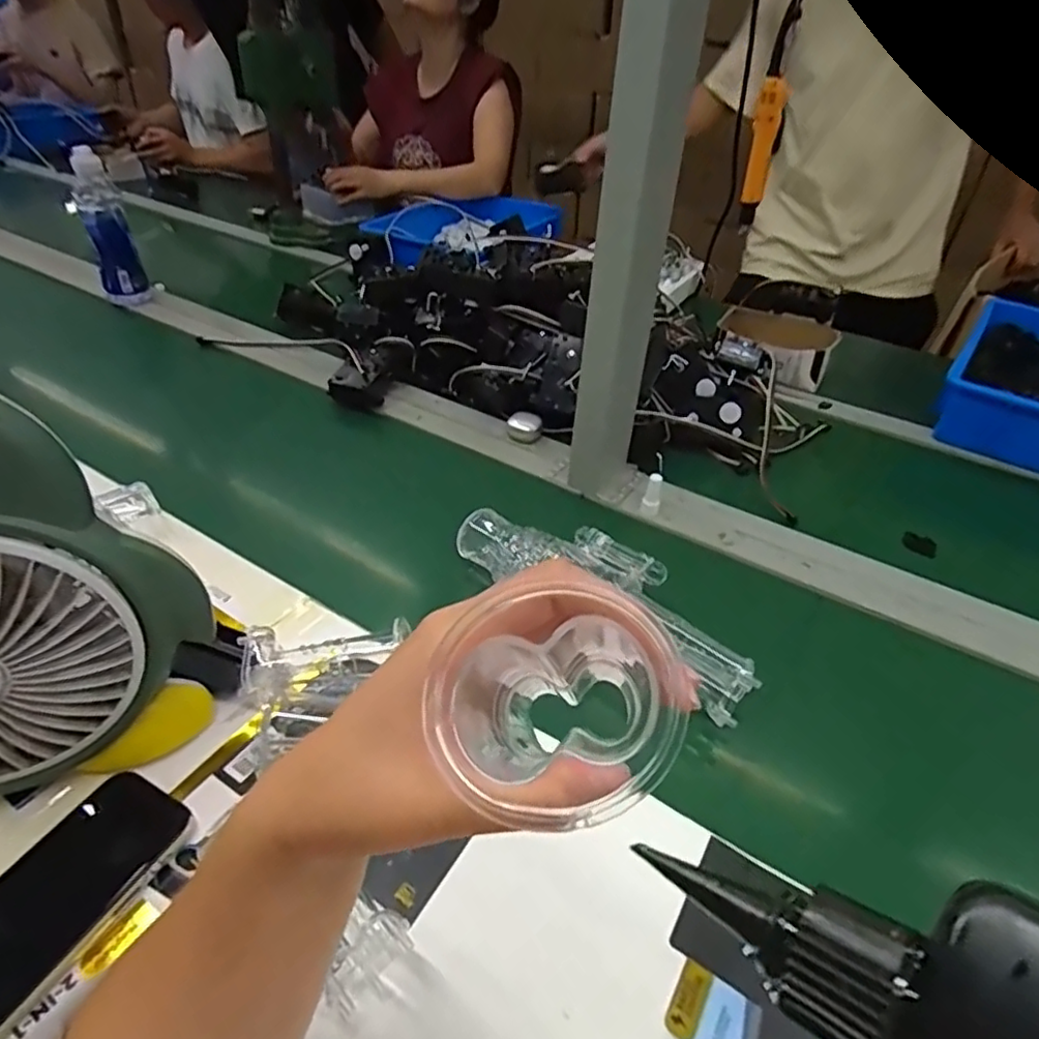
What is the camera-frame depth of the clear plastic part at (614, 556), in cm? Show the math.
Opposite edges: (573, 535), (664, 582)
True span parallel to the image plane ≈ 9.6 cm
Span in pixels = sqrt((664 - 573)^2 + (582 - 535)^2) = 102 px
Focal length ≈ 650 px
Distance from the camera = focal length * true span / span in pixels = 650 * 9.6 / 102 = 61.2 cm
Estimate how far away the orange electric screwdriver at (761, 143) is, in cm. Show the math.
Opposite edges: (778, 76), (743, 226)
True span parallel to the image plane ≈ 23.9 cm
Span in pixels = sqrt((778 - 743)^2 + (226 - 76)^2) = 154 px
Distance from the camera = focal length * true span / span in pixels = 650 * 23.9 / 154 = 100.9 cm
